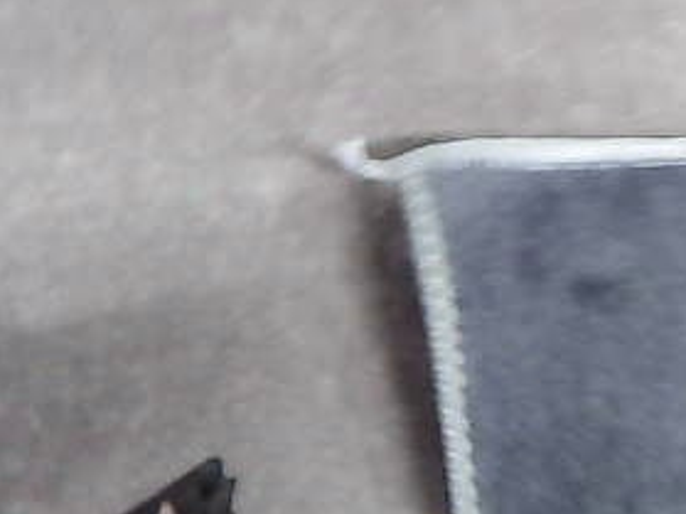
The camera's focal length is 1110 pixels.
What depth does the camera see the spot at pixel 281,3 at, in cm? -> The camera is 25.8 cm from the spot at pixel 281,3.
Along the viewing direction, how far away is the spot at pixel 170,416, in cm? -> The camera is 21.7 cm from the spot at pixel 170,416.
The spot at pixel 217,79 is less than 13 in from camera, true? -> Yes
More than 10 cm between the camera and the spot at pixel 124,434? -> Yes
